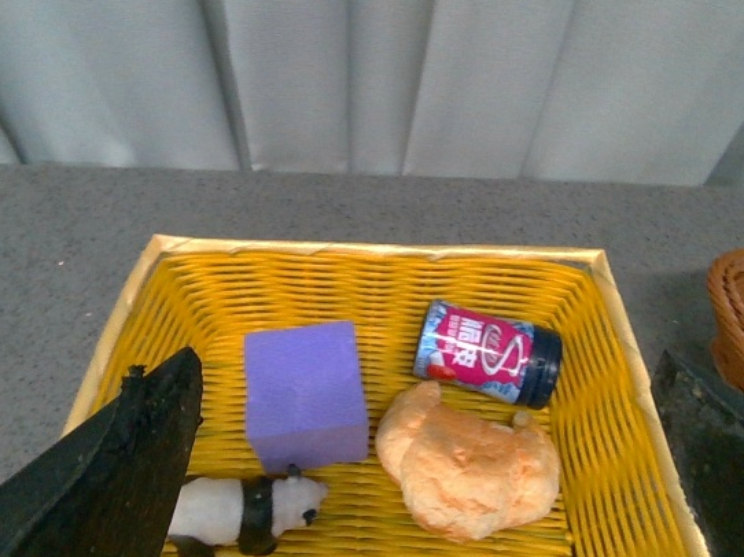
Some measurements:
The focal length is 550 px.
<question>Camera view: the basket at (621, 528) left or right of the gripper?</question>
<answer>Right.</answer>
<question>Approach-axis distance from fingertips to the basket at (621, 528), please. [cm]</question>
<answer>About 8.7 centimetres.</answer>
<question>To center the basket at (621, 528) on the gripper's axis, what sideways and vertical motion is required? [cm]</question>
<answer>Right: 11.2 centimetres, then down: 17.6 centimetres.</answer>
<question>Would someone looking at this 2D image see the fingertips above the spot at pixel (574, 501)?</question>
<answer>Yes.</answer>
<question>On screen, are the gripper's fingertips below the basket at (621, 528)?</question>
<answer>No.</answer>
